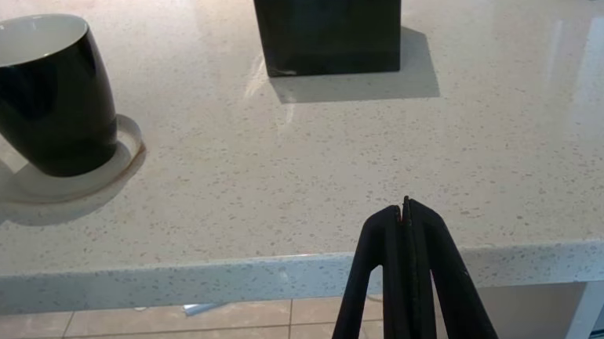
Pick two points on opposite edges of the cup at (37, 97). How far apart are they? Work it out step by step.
Physical size ≈ 11.9 cm
Edges: (10, 19), (65, 177)
Size in the image = √((65 - 10)² + (177 - 19)²) = 167 px
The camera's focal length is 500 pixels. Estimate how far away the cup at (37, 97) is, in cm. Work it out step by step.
Distance = focal length · physical size / size in the image = 500 · 11.9 / 167 = 35.6 cm
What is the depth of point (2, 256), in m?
0.314
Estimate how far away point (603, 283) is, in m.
0.331
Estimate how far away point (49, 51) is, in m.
0.360
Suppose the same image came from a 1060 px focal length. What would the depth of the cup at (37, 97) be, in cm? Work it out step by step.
Distance = focal length · physical size / size in the image = 1060 · 11.9 / 167 = 75.5 cm
